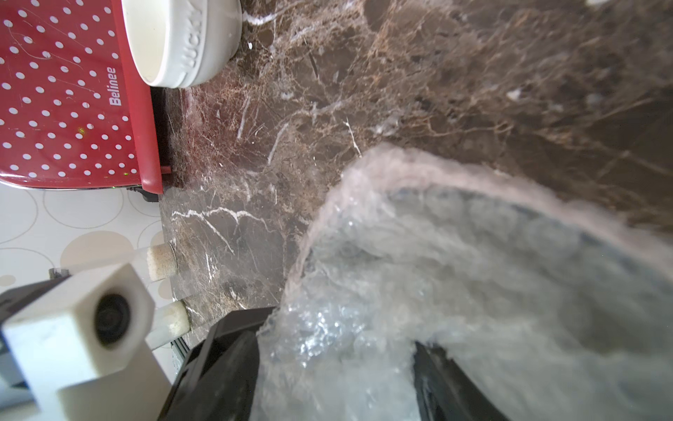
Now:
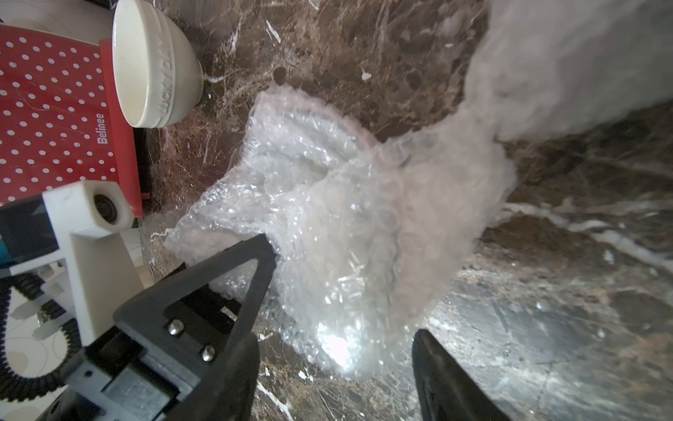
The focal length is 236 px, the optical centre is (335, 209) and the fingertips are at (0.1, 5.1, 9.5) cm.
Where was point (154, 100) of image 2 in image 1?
[177, 46]
